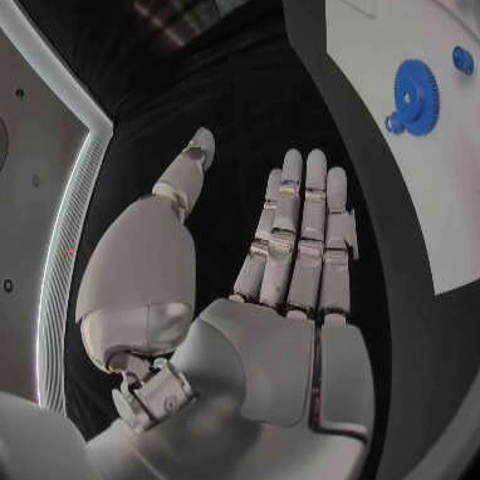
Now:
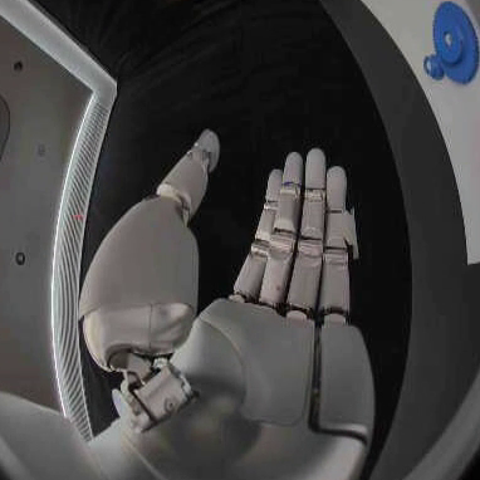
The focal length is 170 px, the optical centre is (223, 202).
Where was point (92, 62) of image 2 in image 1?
[90, 100]
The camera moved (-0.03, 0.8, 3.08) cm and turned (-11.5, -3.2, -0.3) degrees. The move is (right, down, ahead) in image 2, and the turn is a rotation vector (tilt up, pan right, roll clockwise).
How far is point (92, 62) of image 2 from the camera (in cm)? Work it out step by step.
Match in image 1: (90, 100)
Lens distortion: too large to triangulate
Depth by eye: about 118.8 cm
